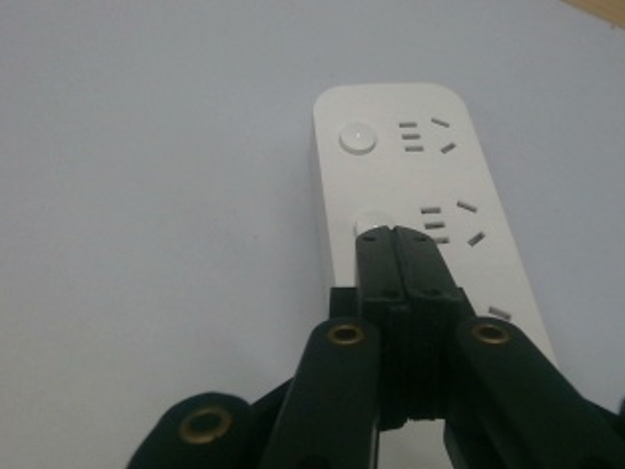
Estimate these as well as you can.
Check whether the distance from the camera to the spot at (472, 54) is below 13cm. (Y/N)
N.
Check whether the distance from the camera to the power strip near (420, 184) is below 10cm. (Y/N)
N.
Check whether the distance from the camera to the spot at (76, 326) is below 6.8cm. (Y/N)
N.
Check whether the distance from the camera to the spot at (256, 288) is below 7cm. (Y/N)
N.
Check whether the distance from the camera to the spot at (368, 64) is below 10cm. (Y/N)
N.
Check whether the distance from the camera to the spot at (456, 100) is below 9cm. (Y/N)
N.
